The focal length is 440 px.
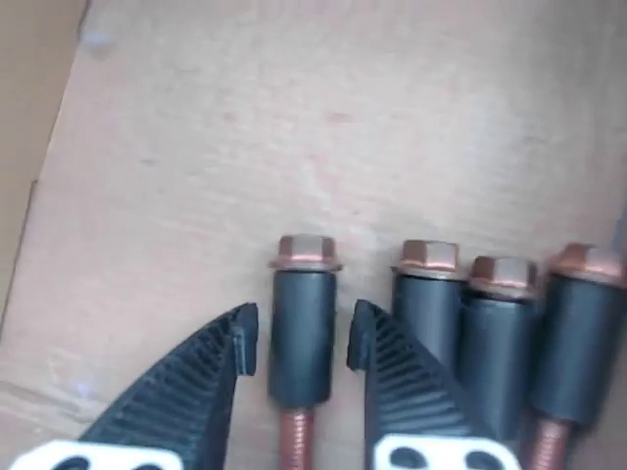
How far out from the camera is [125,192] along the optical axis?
0.526 ft

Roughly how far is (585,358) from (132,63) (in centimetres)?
17.8

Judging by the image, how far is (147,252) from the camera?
0.158m

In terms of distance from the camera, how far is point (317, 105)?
0.512 feet

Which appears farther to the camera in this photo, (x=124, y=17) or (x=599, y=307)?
(x=124, y=17)

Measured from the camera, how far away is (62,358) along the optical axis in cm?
15.8

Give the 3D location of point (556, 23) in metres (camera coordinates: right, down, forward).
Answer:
(0.080, -0.072, 0.150)

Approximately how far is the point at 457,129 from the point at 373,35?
0.145ft

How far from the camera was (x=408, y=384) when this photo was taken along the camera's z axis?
93mm

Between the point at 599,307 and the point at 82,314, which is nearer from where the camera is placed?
the point at 599,307

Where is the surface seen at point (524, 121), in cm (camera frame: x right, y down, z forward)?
(6.8, -3.8, 14.8)

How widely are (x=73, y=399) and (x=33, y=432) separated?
1.9 cm

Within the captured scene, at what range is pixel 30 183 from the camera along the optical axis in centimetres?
16.1

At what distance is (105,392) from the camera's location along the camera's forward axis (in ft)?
0.509

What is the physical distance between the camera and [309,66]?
0.157 metres

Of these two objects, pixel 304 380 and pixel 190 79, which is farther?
pixel 190 79

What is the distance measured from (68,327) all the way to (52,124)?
0.075 metres

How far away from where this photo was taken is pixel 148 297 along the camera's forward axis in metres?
0.156

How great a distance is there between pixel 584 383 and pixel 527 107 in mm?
88

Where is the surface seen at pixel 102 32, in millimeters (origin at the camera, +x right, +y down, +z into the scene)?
(-82, -76, 166)
